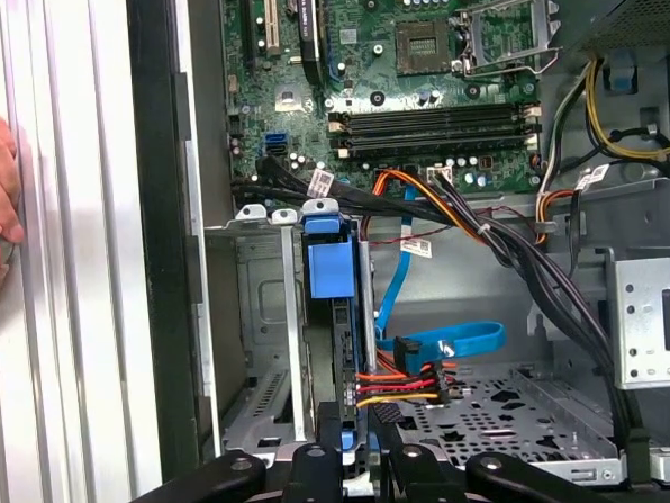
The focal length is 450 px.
The spot at pixel 26,476 is it farther from camera than the spot at pixel 624,11? Answer: Yes
The spot at pixel 464,156 is it farther from camera than the spot at pixel 553,310? Answer: Yes
What depth would a depth sensor at the camera report for the spot at pixel 84,254? (in cm) Round it. Answer: About 38 cm from the camera.
